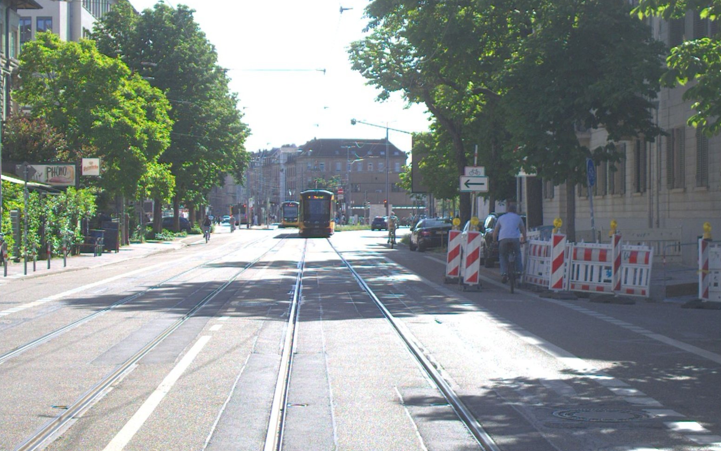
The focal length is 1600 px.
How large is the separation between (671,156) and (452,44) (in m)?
8.37

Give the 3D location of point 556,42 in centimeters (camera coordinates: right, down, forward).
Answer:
(445, -413, 3627)

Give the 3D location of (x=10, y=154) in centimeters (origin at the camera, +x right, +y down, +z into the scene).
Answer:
(-1553, -311, 7054)

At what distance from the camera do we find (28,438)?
11.0 m

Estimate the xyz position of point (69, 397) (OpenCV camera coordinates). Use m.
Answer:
(-2.47, 1.45, 13.50)

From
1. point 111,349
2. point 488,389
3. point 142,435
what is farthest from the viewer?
point 111,349

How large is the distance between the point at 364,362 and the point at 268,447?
575 cm

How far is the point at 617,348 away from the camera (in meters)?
18.3

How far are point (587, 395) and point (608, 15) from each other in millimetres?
23047

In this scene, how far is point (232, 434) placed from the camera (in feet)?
36.7

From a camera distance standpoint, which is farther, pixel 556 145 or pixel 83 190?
pixel 83 190

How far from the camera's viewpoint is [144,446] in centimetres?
1059

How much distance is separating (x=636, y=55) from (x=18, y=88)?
50.0 m

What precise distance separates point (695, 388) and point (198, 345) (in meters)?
6.63

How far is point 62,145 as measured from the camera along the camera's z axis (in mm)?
69846

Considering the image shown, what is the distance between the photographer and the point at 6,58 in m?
78.3

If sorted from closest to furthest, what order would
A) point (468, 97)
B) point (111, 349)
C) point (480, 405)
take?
point (480, 405)
point (111, 349)
point (468, 97)

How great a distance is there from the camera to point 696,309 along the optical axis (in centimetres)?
2671

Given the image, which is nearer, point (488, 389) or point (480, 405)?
point (480, 405)

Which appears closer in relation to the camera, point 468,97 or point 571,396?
point 571,396

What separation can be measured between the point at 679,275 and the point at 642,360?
20558mm

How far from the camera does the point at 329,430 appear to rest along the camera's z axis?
1140 cm

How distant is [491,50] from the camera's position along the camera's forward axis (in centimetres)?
4201
